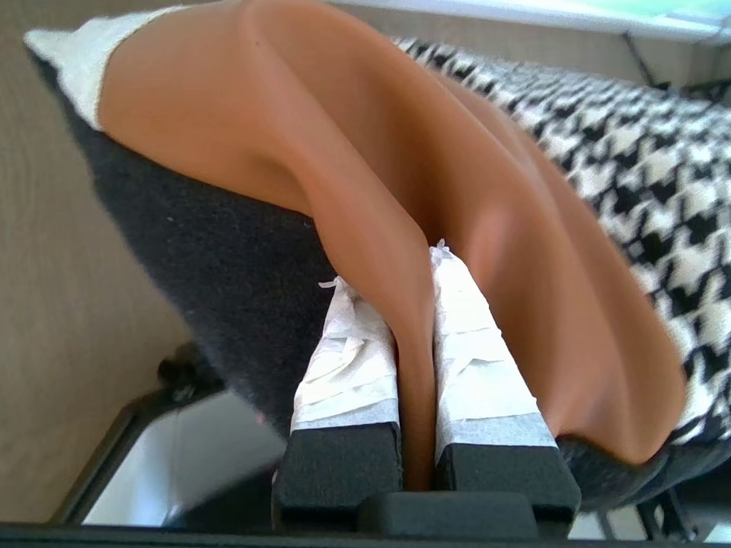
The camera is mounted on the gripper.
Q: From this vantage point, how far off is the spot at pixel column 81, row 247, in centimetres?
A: Somewhere near 67.0 centimetres.
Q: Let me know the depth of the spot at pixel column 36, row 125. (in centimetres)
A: Looks like 63.8 centimetres.
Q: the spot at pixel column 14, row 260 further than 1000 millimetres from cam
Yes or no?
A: No.
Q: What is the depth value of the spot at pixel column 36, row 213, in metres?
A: Approximately 0.636 metres.
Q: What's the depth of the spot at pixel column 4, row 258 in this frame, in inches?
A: It's roughly 24.1 inches from the lens.
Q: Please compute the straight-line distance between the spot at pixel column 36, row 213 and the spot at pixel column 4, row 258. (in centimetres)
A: Around 7.0 centimetres.
